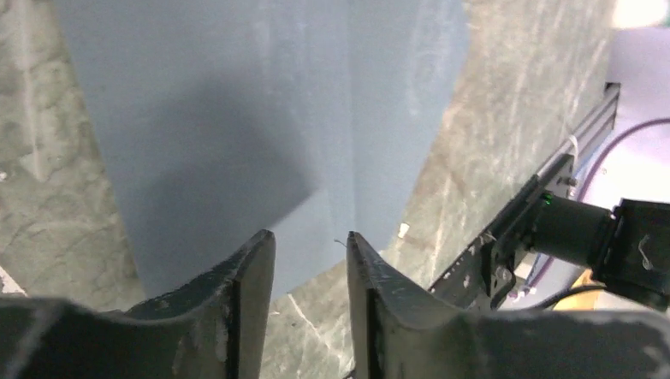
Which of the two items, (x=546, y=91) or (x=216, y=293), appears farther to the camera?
(x=546, y=91)

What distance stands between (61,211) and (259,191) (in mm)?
71

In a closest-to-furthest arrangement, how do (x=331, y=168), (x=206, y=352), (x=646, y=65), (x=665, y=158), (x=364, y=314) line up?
1. (x=206, y=352)
2. (x=364, y=314)
3. (x=331, y=168)
4. (x=646, y=65)
5. (x=665, y=158)

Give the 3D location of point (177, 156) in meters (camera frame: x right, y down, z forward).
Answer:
(-0.056, -0.012, 0.131)

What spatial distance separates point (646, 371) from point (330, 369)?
0.22 metres

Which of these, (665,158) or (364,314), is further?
(665,158)

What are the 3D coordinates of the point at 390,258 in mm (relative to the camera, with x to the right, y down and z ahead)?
(36, 46, 243)

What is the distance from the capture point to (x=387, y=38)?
190 mm

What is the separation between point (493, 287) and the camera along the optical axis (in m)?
0.36

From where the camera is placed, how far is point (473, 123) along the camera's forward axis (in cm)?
27.4

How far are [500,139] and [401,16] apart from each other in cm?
16.4

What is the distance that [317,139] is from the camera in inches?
6.84

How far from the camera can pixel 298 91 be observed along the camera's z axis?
0.16 meters

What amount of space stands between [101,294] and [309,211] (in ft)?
0.30

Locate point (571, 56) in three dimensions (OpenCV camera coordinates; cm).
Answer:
(23.9, -13.5, 37.9)

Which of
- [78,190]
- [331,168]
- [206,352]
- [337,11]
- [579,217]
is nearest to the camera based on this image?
[206,352]

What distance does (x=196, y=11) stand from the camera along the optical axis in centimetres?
12.4

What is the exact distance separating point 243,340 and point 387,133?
0.475 feet

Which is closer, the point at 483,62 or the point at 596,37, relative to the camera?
the point at 483,62

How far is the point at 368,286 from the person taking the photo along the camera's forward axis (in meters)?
0.09

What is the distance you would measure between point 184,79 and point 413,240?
7.28 inches

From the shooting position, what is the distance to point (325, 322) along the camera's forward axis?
0.703 feet

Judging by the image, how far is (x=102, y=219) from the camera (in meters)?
0.12
